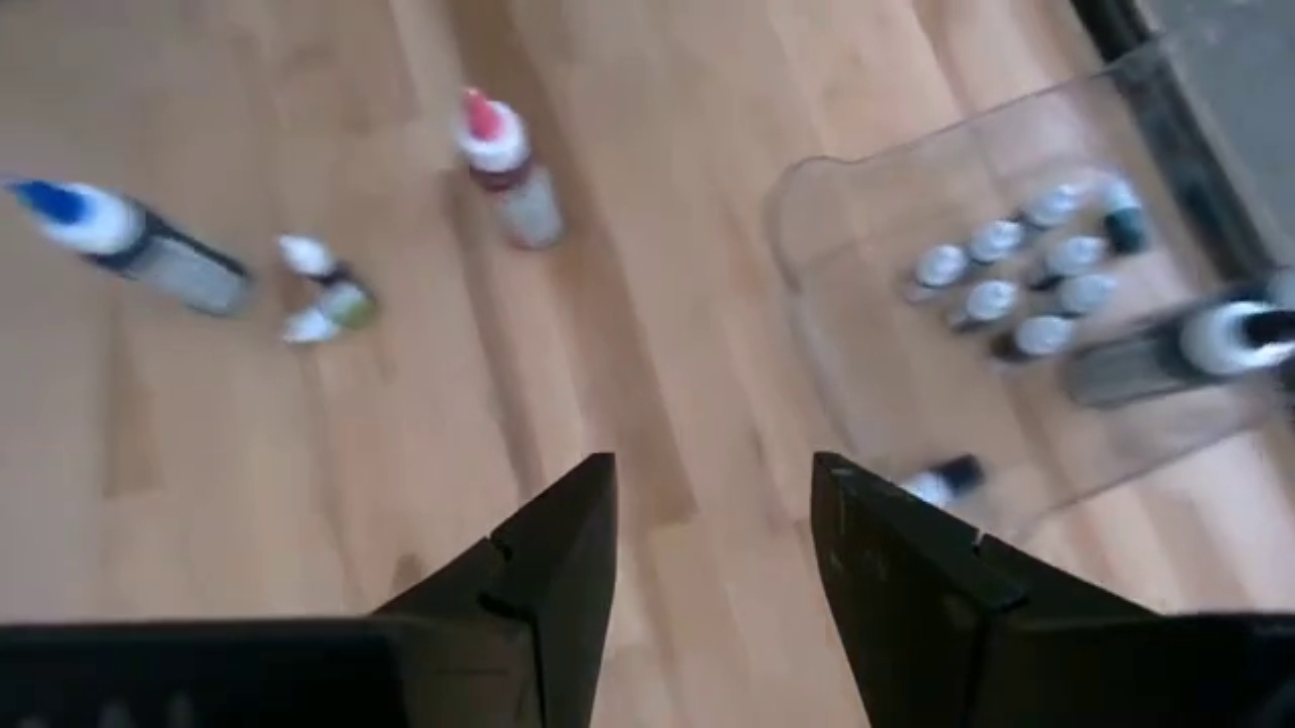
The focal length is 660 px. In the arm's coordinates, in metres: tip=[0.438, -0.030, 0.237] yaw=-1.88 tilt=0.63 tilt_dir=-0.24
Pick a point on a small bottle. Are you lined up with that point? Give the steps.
Small bottle: pixel (96, 221)
Where the gripper would land, going straight down: (695, 523)
Offset right in the image ≈ -0.258 m
Offset up in the image ≈ 0.121 m
Image right, in the arm's axes = (cos(yaw), sin(yaw)) = (cos(-1.88), sin(-1.88)) = (-0.304, -0.953)
Image up, in the arm's axes = (-sin(yaw), cos(yaw)) = (0.953, -0.304)
Move = offset right * image right + offset up * image up = -0.258 * (-0.304, -0.953) + 0.121 * (0.953, -0.304) = (0.194, 0.209) m
Goal = tip + move = (0.438, -0.030) + (0.194, 0.209) = (0.632, 0.179) m
Distance to move = sqrt(0.194^2 + 0.209^2) = 0.285 m
Lined up (within 0.02 m)? 0.285 >= 0.02, so no
